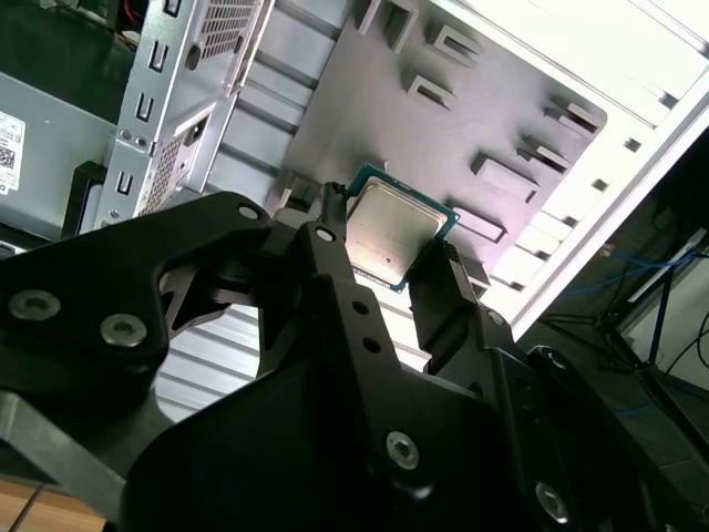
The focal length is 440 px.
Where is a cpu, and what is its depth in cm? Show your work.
Location: (393, 233)
Endpoints: (364, 273), (412, 188)
Size in pixels = √((412 - 364)² + (273 - 188)²) = 98 px
Real size ≈ 3.4 cm
Depth = focal length × real size / size in pixels = 440 × 3.4 / 98 = 15.3 cm
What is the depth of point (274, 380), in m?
0.07
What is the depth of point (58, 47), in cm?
30.1
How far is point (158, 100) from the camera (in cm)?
18.1
